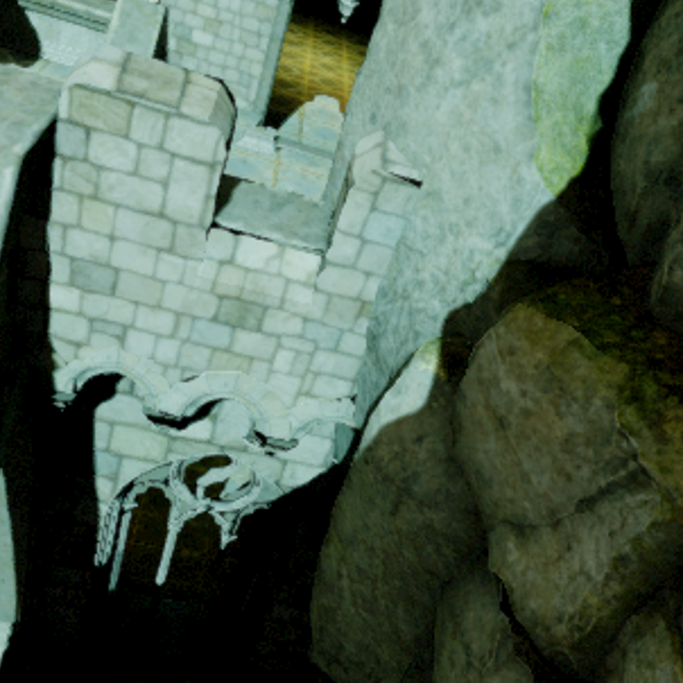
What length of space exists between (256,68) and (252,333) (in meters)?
6.47

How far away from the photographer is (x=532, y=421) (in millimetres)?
5101

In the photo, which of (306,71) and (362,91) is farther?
(306,71)

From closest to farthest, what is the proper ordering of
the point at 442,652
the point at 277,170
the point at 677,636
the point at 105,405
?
the point at 677,636, the point at 442,652, the point at 105,405, the point at 277,170

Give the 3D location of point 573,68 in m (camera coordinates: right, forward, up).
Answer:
(1.72, 5.44, 2.03)

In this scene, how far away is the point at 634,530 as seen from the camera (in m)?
4.54

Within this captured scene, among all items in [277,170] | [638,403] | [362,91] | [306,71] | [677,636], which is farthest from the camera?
[306,71]

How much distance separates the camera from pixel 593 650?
4.70 m

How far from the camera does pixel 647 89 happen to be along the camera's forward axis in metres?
5.28

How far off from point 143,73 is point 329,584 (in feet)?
18.5

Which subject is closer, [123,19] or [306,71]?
[123,19]

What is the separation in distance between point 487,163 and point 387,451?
8.25ft

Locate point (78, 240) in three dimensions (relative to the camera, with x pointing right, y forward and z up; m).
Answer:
(-2.38, 6.49, 0.90)

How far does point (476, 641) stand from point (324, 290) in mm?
3287

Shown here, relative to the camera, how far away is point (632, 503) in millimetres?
4611

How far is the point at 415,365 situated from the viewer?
19.9 feet

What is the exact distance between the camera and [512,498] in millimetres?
5440

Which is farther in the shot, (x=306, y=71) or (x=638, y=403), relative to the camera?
(x=306, y=71)

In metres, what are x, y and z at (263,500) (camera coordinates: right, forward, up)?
(-1.16, 10.62, -2.36)

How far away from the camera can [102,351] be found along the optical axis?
727 cm

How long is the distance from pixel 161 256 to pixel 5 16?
718cm

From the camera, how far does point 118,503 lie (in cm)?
1043

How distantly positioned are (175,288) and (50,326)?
4.48 feet
